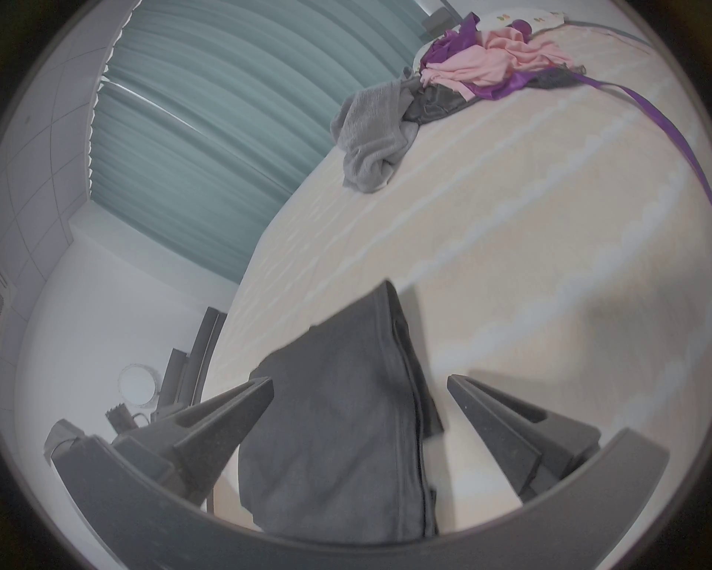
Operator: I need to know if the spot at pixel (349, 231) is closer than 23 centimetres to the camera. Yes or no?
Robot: no
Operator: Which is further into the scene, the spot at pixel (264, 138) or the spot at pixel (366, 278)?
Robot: the spot at pixel (264, 138)
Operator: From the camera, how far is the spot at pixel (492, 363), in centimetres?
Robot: around 8.9 centimetres
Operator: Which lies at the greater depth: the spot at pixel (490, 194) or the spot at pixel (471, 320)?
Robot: the spot at pixel (490, 194)
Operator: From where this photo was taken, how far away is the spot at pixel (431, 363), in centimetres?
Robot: around 11.6 centimetres
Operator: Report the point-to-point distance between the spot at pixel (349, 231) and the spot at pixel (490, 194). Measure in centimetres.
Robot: around 19.5 centimetres
